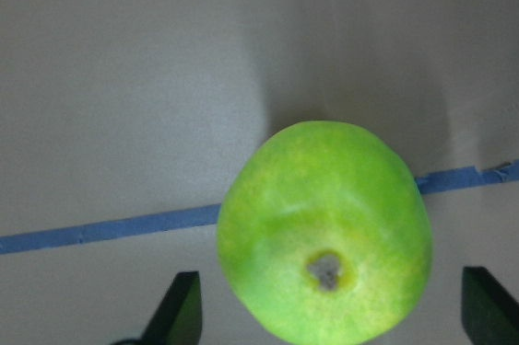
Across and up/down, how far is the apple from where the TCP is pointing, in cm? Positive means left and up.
0.3, 2.6
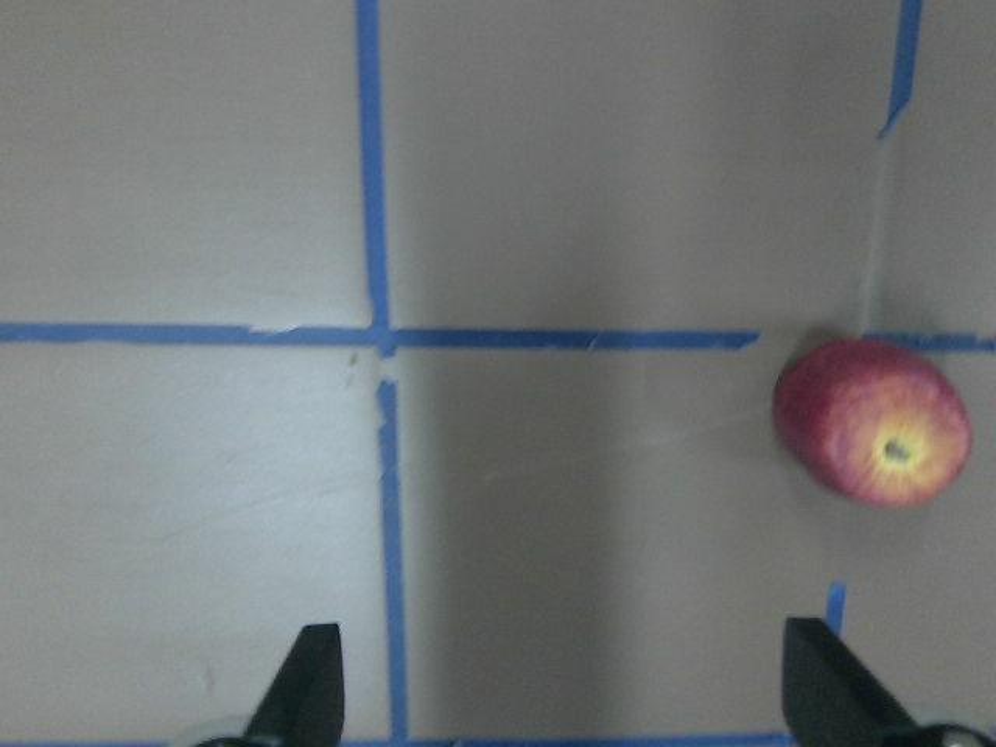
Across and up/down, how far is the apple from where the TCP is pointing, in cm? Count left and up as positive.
-14.4, 2.1
